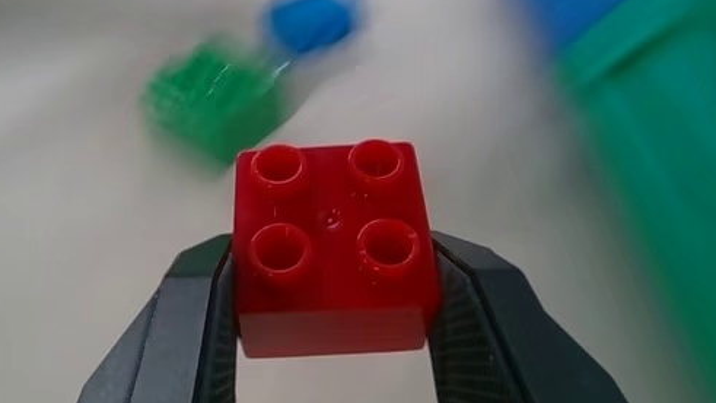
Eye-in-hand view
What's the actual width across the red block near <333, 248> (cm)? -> Approx. 3.1 cm
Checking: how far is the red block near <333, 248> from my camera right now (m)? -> Approx. 0.088 m
